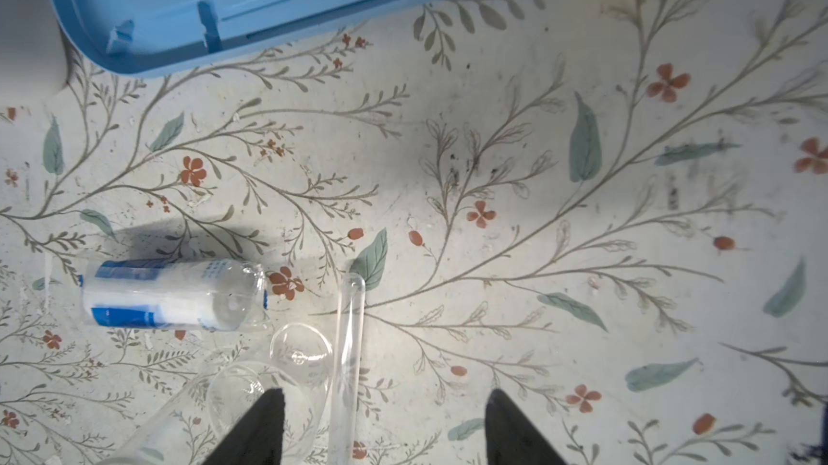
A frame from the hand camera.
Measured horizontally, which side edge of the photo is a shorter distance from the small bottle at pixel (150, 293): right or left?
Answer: left
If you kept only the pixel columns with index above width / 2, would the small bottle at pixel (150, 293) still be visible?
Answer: no
